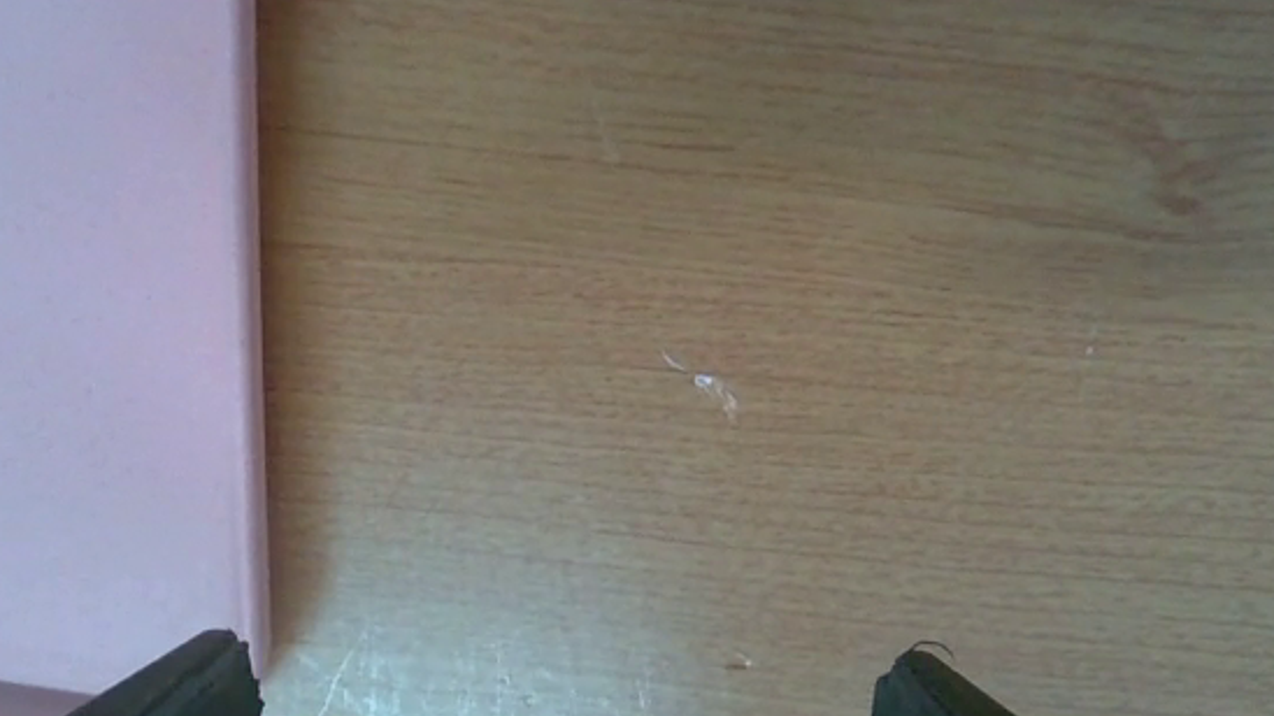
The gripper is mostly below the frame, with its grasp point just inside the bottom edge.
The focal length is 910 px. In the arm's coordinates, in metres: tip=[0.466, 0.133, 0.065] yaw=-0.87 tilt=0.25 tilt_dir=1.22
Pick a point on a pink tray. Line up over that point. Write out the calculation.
Pink tray: at (40, 507)
Going straight down, the gripper lands at: (614, 510)
Error right in the picture: about -0.100 m
Error up in the picture: about -0.005 m
Picture right, in the arm's axes = (cos(yaw), sin(yaw)) = (cos(-0.87), sin(-0.87)) = (0.645, -0.764)
Picture up, in the arm's axes = (-sin(yaw), cos(yaw)) = (0.764, 0.645)
Move = error right * picture right + error up * picture up = -0.100 * (0.645, -0.764) + (-0.005) * (0.764, 0.645) = (-0.068, 0.073) m
New position = tip + move = (0.466, 0.133) + (-0.068, 0.073) = (0.398, 0.206) m
Distance to move = sqrt((-0.068)^2 + 0.073^2) = 0.100 m
Lined up before moving (within 0.02 m)? 0.100 >= 0.02, so no
